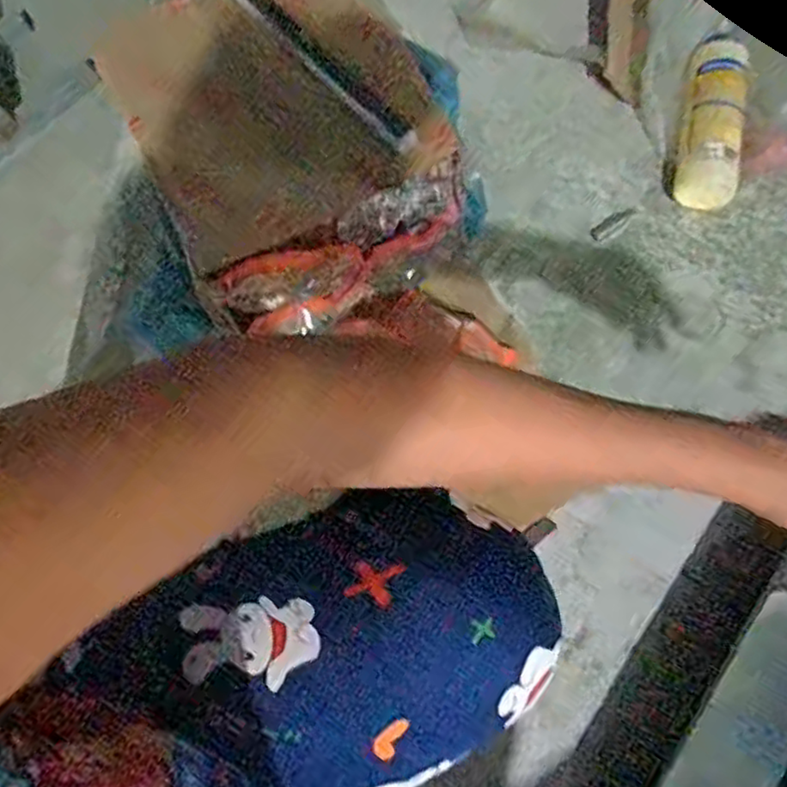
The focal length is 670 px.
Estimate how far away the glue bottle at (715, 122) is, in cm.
71.3
